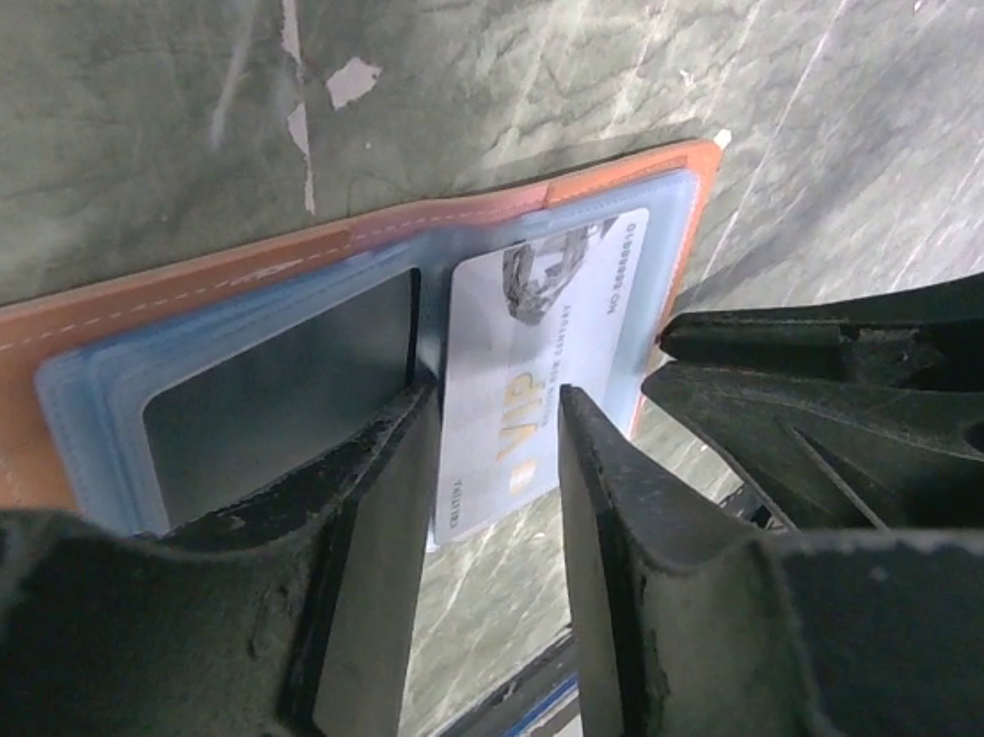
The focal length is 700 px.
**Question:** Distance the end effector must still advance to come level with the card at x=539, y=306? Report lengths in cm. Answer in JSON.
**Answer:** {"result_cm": 2.2}

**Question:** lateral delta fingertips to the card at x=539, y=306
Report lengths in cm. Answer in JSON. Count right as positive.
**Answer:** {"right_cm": 0.2}

